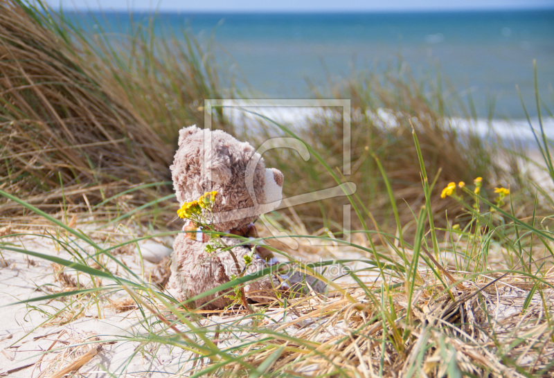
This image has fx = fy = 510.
Side to side, the width of the teddy bear at pixel (221, 215) is about 14.5 cm.
In the depth comparison of the teddy bear at pixel (221, 215) and the yellow flower cluster at pixel (197, 205), the closer one is the yellow flower cluster.
Measured end to end, the yellow flower cluster at pixel (197, 205) is approximately 5.1 cm.
A string stretched from the teddy bear at pixel (221, 215) to the yellow flower cluster at pixel (197, 205) would measure 10.2 cm.
